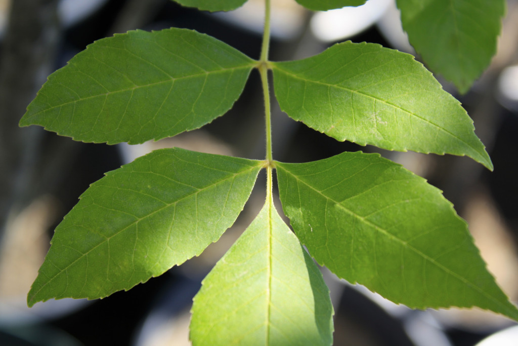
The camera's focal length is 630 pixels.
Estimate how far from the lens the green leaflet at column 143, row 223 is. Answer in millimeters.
171
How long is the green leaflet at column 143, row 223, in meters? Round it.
0.07
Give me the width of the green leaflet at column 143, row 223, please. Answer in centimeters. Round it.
3
